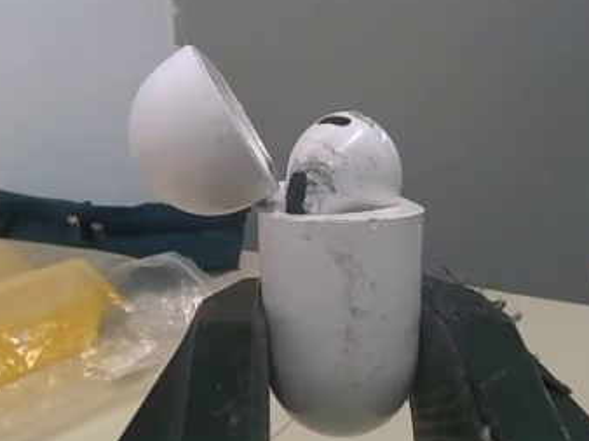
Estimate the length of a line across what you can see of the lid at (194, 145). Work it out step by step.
True size ≈ 2.0 cm
Edges: (153, 72), (232, 211)
Size in the image = √((232 - 153)² + (211 - 72)²) = 160 px
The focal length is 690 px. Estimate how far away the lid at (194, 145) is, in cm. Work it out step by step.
Depth = focal length × true size / size in the image = 690 × 2.0 / 160 = 8.6 cm
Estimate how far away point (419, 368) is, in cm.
8.6
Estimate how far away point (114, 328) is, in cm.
50.9
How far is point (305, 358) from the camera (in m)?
0.082
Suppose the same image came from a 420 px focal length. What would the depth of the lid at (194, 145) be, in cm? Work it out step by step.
Depth = focal length × true size / size in the image = 420 × 2.0 / 160 = 5.2 cm
